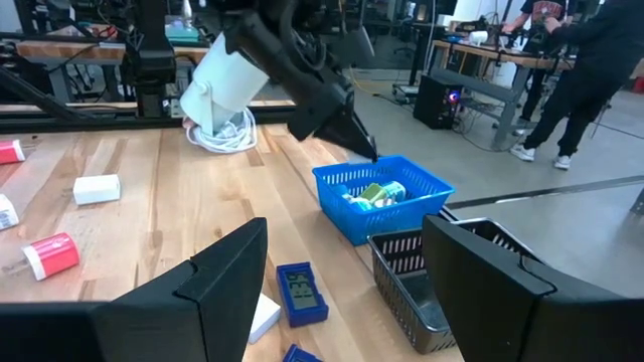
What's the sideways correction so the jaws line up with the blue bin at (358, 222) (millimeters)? right by 31 millimeters
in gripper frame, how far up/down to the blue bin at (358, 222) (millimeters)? down by 116 millimeters
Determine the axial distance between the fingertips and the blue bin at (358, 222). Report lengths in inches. 9.1 inches
